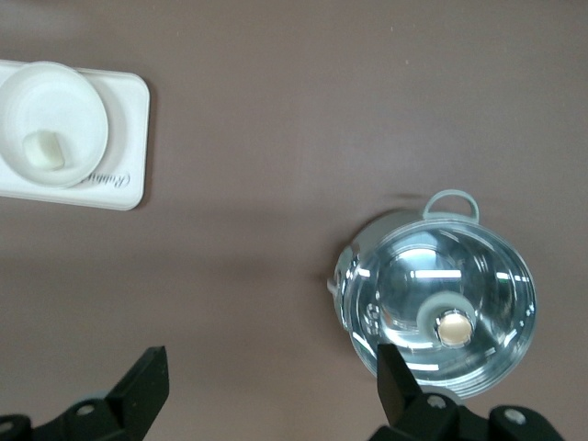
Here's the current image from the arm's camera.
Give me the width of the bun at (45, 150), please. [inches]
2.3 inches
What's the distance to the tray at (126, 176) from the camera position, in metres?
0.596 metres
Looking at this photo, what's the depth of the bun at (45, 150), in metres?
0.596 metres
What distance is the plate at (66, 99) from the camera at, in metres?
0.589 metres
